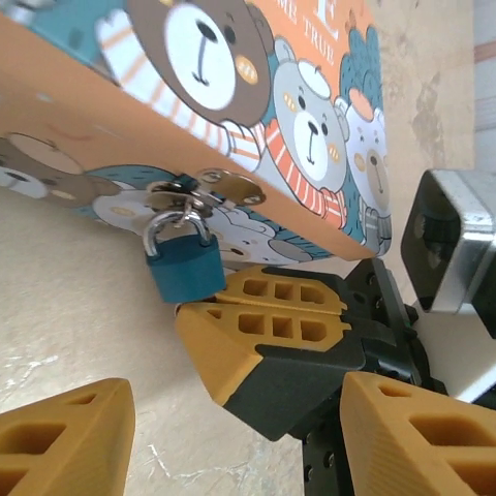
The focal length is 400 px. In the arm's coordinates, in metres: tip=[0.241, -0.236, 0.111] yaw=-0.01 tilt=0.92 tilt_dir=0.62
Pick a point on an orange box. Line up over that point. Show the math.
Orange box: pixel (59, 102)
Spot straight below the gripper: (57, 336)
Gap right in the picture ≈ -0.034 m
Gap up in the picture ≈ 0.065 m
Picture right, in the arm's axes = (cos(yaw), sin(yaw)) = (cos(-0.01), sin(-0.01)) = (1.000, -0.010)
Picture up, in the arm's axes = (-sin(yaw), cos(yaw)) = (0.010, 1.000)
Move = gap right × picture right + gap up × picture up = -0.034 × (1.000, -0.010) + 0.065 × (0.010, 1.000) = (-0.033, 0.065) m
Goal = tip + move = (0.241, -0.236) + (-0.033, 0.065) = (0.208, -0.171) m
Length of the move = √((-0.033)² + 0.065²) = 0.073 m
Already lined up (within 0.02 m)? 0.073 ≥ 0.02, so no
